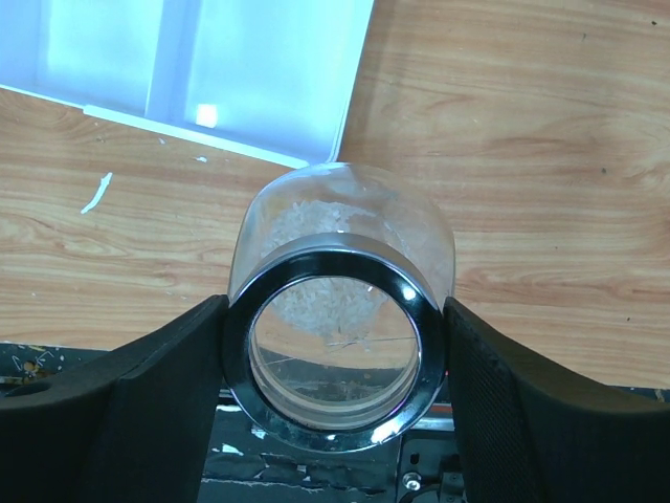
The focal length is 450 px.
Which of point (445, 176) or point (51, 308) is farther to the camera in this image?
point (51, 308)

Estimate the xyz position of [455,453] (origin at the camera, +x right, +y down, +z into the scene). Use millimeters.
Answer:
(90, 148, 328)

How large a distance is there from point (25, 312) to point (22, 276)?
0.026 m

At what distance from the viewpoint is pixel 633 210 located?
0.932ft

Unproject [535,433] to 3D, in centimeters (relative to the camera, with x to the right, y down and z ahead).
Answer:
(3.1, 2.8, 6.9)

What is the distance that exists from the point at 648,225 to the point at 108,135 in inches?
13.80

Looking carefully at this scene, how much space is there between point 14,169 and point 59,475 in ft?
0.939

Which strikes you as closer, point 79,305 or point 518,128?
point 518,128

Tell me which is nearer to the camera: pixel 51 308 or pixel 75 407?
pixel 75 407

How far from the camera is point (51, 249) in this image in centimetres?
30.1

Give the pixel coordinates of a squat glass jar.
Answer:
(341,231)

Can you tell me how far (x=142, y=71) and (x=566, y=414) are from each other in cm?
28.4

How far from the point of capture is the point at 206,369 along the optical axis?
0.126 meters

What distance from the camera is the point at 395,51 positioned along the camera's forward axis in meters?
0.263

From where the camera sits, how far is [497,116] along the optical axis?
271 millimetres

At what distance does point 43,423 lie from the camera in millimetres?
63

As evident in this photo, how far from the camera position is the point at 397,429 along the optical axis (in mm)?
136

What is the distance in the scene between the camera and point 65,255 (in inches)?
11.89
